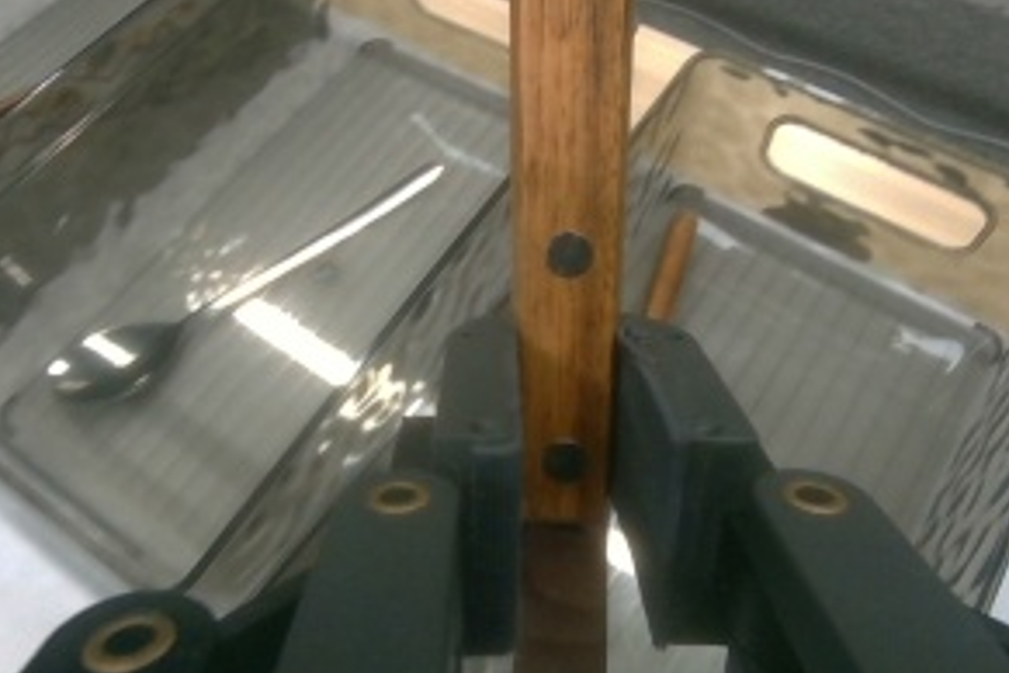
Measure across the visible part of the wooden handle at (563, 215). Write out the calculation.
Actual size ~ 1.1 cm
Edges: (518, 215), (618, 215)
Apparent size = 618 - 518 = 100 px
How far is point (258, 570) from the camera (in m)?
0.231
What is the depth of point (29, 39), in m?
0.413
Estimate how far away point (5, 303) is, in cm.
32.0
